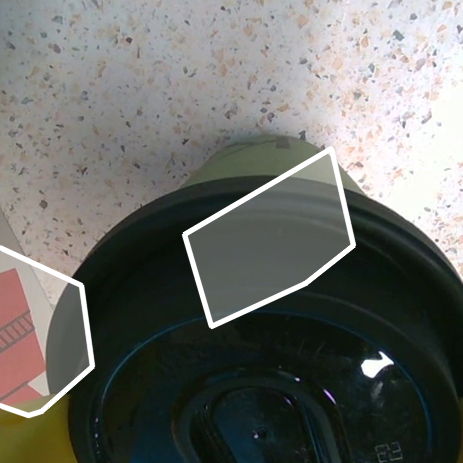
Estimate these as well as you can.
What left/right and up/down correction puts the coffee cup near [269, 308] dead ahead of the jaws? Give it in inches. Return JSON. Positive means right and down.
{"right_in": 0.0, "down_in": -1.3}
